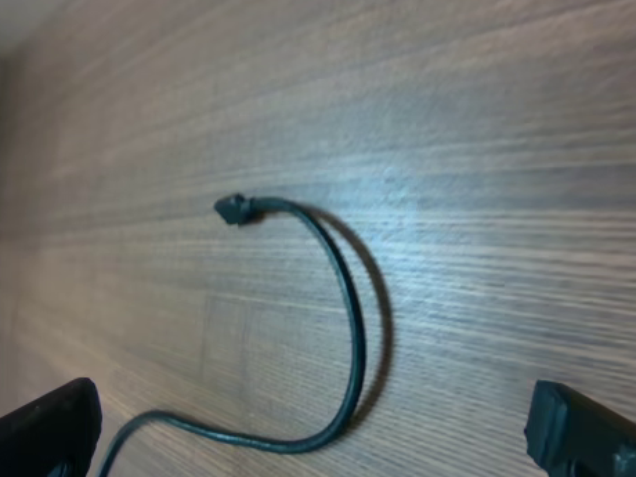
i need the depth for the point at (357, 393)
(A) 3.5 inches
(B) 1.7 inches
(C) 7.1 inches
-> (C) 7.1 inches
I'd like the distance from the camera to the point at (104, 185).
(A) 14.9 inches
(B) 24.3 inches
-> (A) 14.9 inches
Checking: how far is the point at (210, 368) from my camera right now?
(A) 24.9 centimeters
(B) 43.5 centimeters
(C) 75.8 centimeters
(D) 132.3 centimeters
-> (A) 24.9 centimeters
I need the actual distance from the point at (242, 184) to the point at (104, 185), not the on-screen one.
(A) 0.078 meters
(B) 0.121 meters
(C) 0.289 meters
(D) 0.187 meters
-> (D) 0.187 meters
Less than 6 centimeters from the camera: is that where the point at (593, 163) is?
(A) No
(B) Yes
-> (A) No
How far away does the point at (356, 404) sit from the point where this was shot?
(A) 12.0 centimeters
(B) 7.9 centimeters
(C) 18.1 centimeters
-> (C) 18.1 centimeters
